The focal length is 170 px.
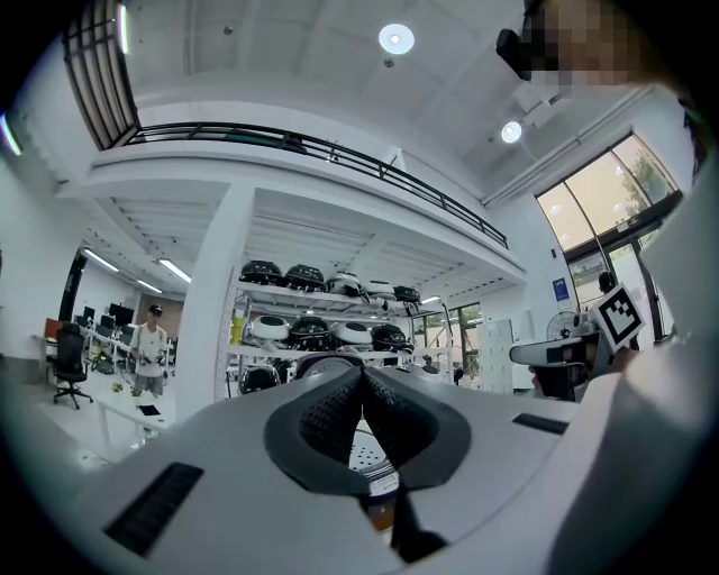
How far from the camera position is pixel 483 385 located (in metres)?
3.38

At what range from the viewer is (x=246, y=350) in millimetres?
927

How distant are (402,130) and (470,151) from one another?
1.97 meters

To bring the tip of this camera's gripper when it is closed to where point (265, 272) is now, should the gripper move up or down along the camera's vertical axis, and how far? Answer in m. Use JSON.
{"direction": "up", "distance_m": 0.155}

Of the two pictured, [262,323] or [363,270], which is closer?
[262,323]

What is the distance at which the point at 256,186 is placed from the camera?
1148 mm

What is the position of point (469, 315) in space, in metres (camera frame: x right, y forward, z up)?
(3.544, 4.862, -0.904)

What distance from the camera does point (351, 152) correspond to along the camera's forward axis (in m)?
2.05

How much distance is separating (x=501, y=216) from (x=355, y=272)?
4.57 m

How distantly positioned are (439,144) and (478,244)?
112.89 inches

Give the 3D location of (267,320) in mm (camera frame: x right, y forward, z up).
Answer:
(-654, 1136, -245)

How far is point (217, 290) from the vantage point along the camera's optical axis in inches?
34.40

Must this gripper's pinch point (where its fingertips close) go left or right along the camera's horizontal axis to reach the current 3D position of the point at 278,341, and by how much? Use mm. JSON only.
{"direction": "left", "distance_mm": 553}

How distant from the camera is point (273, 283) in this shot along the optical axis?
1.14 meters

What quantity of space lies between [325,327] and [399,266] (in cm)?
233.9

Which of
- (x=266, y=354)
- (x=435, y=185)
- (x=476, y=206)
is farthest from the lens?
(x=476, y=206)

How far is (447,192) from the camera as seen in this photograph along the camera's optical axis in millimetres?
3306

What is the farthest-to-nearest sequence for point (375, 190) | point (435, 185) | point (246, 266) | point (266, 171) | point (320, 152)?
point (435, 185), point (320, 152), point (375, 190), point (266, 171), point (246, 266)

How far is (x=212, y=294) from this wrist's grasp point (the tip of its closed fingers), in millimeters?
1162

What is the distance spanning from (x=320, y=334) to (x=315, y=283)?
0.37m

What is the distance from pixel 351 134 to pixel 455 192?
2.77m

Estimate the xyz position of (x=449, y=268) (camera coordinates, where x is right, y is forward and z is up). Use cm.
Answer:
(193.0, 332.7, 37.9)

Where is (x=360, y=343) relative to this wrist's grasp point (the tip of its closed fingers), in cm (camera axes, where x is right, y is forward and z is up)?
(0.4, 112.9, -37.0)

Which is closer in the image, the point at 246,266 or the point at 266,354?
the point at 266,354

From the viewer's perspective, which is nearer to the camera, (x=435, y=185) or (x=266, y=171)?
(x=266, y=171)

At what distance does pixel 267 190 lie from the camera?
1.20 meters

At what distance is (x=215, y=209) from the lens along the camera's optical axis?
4.336 ft
